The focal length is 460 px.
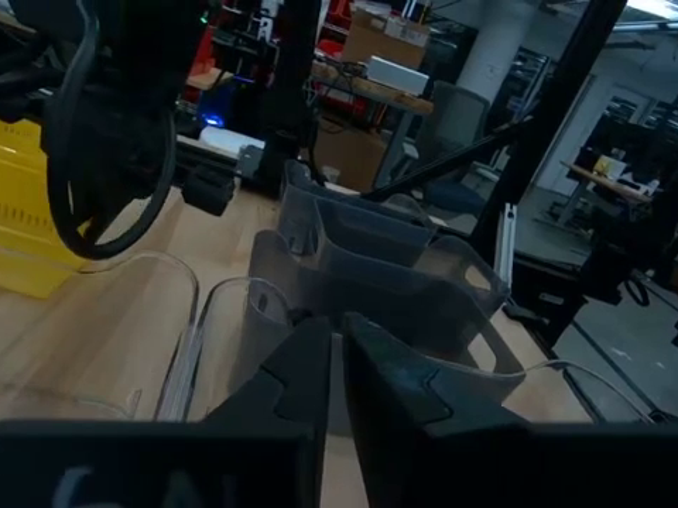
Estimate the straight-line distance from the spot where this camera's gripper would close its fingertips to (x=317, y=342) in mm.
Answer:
25

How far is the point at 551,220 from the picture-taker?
429.1cm

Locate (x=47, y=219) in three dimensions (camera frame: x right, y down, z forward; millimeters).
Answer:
(-283, -34, 420)

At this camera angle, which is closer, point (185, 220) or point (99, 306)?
point (99, 306)

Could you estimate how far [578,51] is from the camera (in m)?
0.67

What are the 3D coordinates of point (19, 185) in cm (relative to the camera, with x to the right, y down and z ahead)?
(-30.3, -6.5, 40.7)

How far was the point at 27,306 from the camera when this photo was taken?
31.5cm

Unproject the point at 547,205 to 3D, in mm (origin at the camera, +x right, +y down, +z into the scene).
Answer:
(1896, -445, 4346)

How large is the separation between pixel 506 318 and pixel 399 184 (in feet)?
0.94

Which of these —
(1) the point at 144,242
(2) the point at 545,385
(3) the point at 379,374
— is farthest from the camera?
(2) the point at 545,385

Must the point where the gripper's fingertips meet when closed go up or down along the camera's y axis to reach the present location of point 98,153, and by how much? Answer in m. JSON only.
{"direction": "up", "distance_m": 0.079}

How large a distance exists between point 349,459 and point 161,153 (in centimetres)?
24.0

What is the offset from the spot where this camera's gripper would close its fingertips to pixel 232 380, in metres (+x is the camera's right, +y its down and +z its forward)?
(-0.080, 0.073, 0.222)

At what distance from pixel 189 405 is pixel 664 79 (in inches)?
213.41

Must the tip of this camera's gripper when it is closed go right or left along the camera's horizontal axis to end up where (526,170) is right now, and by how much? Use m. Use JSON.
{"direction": "right", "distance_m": 0.290}

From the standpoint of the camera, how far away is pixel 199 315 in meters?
0.38

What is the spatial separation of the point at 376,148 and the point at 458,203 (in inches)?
21.84

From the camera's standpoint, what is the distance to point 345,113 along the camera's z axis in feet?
8.68

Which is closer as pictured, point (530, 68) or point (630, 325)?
point (630, 325)

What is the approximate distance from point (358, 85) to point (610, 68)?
11.287ft

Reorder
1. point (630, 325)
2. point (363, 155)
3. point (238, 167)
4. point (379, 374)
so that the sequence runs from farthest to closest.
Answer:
point (630, 325)
point (363, 155)
point (238, 167)
point (379, 374)

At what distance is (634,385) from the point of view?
8.545 feet

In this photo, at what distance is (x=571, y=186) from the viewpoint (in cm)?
453.8

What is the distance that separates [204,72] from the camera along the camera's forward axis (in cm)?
240.1

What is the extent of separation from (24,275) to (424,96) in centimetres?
265.6

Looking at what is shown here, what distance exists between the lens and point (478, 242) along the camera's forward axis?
0.81 meters
